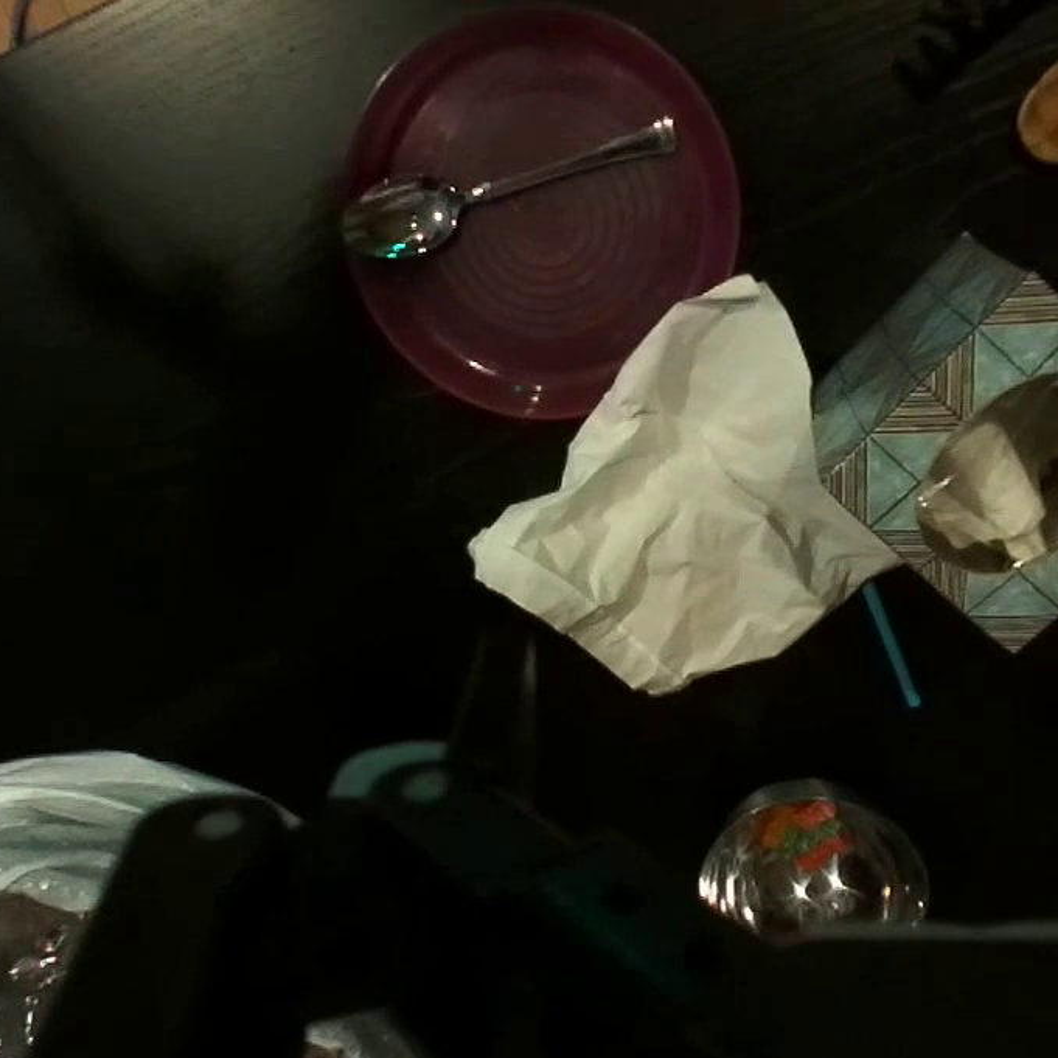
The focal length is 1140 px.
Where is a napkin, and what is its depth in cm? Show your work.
Location: (690, 549)
Endpoints: (599, 402), (785, 647)
Apparent size = sqrt((785 - 599)^2 + (647 - 402)^2) = 308 px
Physical size: about 16.2 cm
Depth = focal length * physical size / apparent size = 1140 * 16.2 / 308 = 60.0 cm
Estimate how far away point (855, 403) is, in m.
0.476
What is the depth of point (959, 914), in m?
0.679
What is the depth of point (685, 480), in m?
0.580
